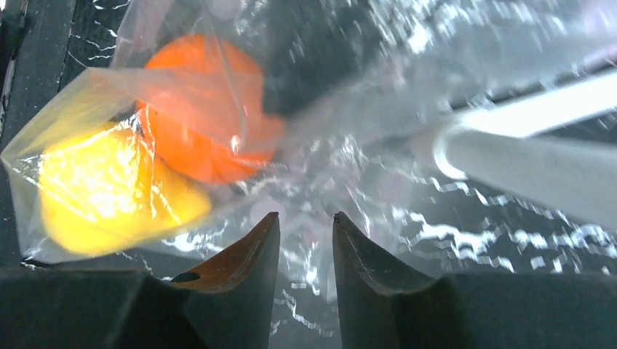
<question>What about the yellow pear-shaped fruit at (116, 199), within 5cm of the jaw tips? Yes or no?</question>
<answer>no</answer>
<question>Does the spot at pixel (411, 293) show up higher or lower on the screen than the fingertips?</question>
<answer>lower</answer>
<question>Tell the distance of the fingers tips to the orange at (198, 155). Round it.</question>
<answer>8cm</answer>
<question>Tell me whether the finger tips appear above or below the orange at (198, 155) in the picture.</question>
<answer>below</answer>
